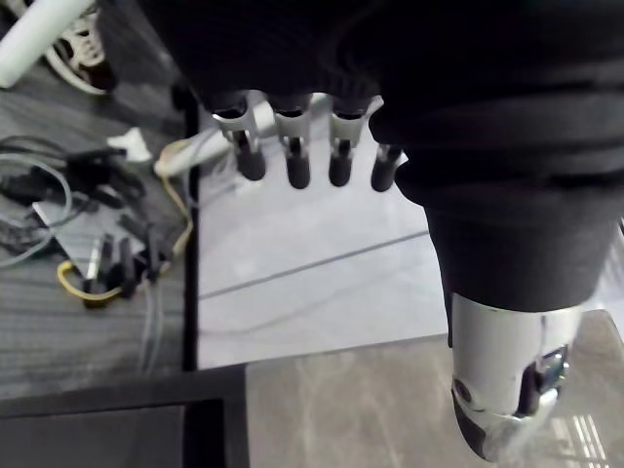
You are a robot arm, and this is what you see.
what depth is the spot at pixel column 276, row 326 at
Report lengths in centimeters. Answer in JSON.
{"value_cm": 68.2}
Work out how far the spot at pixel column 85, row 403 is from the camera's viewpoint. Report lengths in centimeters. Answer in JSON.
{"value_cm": 19.1}
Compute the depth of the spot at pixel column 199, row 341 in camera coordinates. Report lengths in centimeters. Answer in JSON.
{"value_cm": 77.2}
